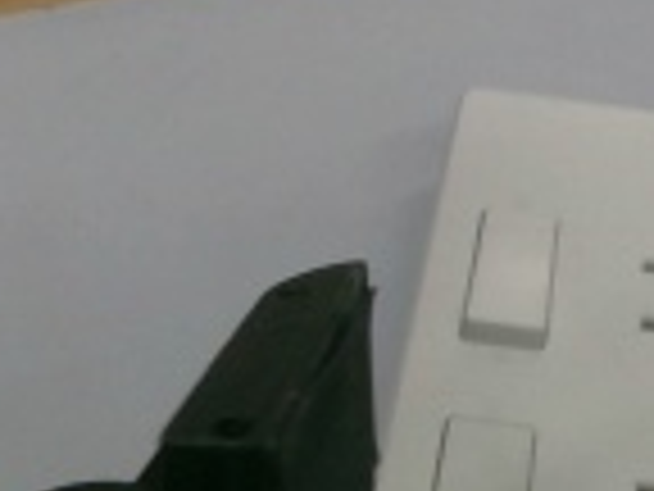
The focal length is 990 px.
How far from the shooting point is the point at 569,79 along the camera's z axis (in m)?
0.24

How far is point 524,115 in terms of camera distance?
0.634 feet

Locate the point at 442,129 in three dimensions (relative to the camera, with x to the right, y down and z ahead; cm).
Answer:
(2.7, -2.7, 22.8)

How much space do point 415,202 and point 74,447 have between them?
0.272 feet

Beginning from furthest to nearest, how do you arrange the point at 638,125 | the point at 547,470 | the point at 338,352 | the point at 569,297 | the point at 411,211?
the point at 411,211
the point at 638,125
the point at 569,297
the point at 547,470
the point at 338,352

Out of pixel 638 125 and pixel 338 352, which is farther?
pixel 638 125

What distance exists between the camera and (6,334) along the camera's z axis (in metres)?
0.20

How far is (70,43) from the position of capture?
0.25 metres

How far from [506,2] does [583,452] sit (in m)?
0.15

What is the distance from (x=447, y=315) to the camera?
16.3cm

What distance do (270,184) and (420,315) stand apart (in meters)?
0.07

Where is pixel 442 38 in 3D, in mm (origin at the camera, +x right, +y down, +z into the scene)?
(30, -52, 250)

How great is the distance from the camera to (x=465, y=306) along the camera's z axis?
0.16m

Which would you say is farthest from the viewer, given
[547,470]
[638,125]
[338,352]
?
[638,125]

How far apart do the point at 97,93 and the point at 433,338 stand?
0.12 meters

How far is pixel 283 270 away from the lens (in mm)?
203

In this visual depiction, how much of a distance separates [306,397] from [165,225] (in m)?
0.14

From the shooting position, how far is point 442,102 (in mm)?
234

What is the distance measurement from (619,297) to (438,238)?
0.03 m

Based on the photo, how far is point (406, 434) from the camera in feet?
0.49

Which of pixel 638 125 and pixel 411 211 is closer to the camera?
pixel 638 125

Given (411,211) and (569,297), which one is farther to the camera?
(411,211)

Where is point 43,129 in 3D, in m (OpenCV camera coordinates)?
(-0.060, -0.025, 0.234)
